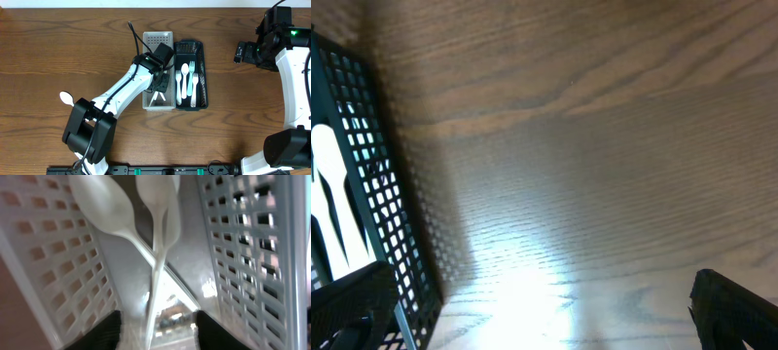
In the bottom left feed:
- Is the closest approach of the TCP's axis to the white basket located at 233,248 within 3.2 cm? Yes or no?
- no
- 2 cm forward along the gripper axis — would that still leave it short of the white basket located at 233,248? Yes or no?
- yes
